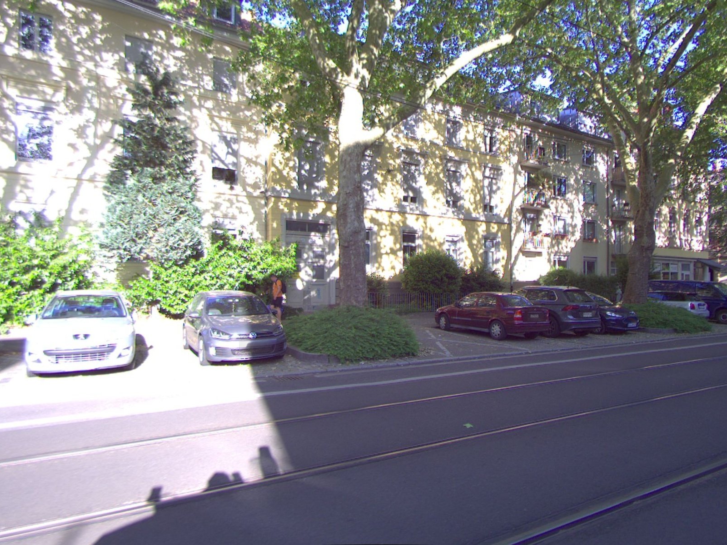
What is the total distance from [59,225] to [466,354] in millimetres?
16216

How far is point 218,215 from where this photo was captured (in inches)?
814

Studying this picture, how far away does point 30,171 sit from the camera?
56.6 ft

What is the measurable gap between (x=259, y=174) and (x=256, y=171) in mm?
215

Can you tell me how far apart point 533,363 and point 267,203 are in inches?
607

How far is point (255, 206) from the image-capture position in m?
21.3

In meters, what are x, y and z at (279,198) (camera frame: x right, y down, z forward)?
(-3.91, -3.35, 21.20)

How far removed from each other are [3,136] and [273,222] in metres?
10.2

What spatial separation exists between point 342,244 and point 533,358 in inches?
210

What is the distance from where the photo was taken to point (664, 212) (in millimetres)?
39096

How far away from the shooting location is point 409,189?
2591 centimetres

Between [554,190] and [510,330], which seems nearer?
[510,330]

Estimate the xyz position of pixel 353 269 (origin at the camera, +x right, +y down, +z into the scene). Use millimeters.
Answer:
(-262, -75, 11787)

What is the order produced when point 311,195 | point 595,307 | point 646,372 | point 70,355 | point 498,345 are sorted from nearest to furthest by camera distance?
point 646,372, point 70,355, point 498,345, point 595,307, point 311,195

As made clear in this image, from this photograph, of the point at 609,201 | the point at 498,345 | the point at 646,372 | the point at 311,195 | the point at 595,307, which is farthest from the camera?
the point at 609,201

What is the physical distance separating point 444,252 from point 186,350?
14447 mm

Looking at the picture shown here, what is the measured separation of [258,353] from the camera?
30.0ft

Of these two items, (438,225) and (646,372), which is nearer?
(646,372)

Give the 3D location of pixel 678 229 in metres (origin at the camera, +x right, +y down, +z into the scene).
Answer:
(29.14, -3.83, 40.31)

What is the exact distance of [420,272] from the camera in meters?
21.8

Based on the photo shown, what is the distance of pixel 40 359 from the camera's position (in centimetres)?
769

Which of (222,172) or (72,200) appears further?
(222,172)

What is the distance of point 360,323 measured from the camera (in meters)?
10.4
